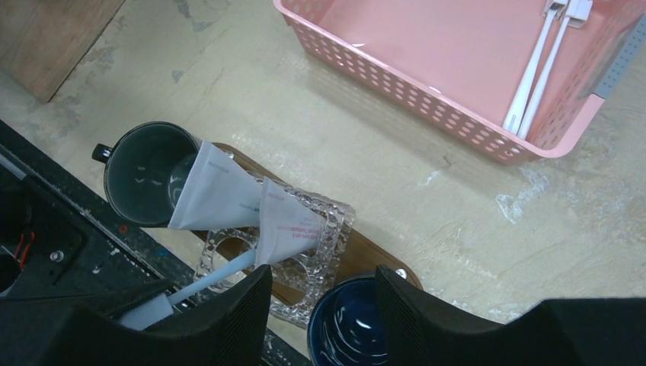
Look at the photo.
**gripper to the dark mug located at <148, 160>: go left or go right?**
left

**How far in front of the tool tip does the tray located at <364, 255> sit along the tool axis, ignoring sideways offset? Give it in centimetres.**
11.1 cm

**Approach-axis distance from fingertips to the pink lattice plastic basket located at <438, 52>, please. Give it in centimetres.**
28.6 cm

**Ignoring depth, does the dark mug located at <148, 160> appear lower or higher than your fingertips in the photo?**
higher

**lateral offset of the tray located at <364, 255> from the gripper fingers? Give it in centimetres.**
3.9 cm right

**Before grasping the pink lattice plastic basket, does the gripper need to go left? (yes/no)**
no

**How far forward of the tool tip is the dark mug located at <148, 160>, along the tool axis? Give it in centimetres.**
16.8 cm

